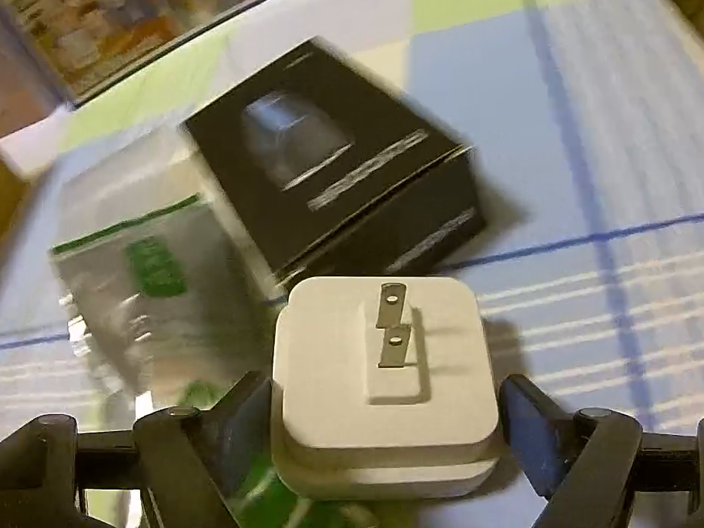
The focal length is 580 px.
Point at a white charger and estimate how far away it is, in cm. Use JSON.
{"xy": [385, 401], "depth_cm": 12.2}
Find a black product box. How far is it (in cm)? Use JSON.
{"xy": [330, 175], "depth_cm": 19.9}
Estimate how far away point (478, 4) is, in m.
0.331
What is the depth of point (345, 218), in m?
0.184
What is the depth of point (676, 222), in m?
0.193
